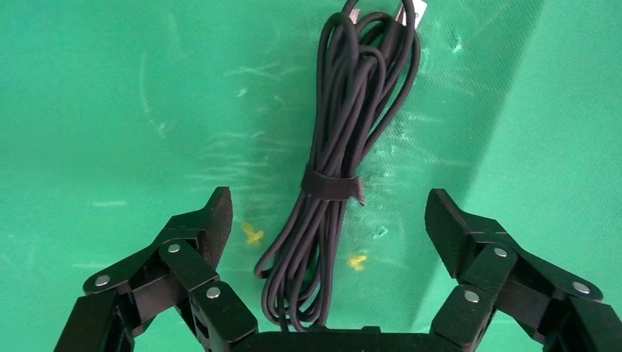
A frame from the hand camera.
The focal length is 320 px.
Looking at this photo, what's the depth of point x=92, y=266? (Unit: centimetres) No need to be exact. I'd estimate 17 cm.
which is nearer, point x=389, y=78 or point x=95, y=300 Should be point x=95, y=300.
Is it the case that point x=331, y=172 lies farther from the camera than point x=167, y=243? Yes
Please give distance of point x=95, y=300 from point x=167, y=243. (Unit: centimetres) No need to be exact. Around 3 cm, point to point.
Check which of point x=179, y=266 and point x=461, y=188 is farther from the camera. Point x=461, y=188 is more distant.
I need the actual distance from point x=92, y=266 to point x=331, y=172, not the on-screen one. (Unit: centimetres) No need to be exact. Approximately 14 cm.
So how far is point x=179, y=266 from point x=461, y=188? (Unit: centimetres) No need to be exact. Around 14 cm, point to point.
